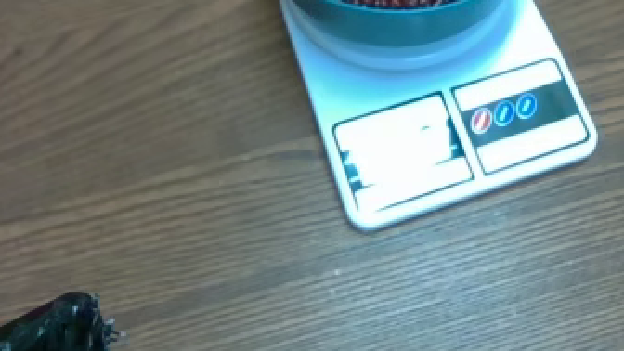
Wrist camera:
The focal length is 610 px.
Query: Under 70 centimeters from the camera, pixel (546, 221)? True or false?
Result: true
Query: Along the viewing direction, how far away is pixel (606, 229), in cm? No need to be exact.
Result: It's roughly 33 centimeters from the lens.
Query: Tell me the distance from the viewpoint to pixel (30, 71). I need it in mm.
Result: Close to 413 millimeters.
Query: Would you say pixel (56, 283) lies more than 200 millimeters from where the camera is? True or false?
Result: true
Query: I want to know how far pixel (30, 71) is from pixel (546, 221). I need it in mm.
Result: Close to 337 millimeters.
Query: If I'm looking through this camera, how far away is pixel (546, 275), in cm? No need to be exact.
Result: 32 centimeters or so.
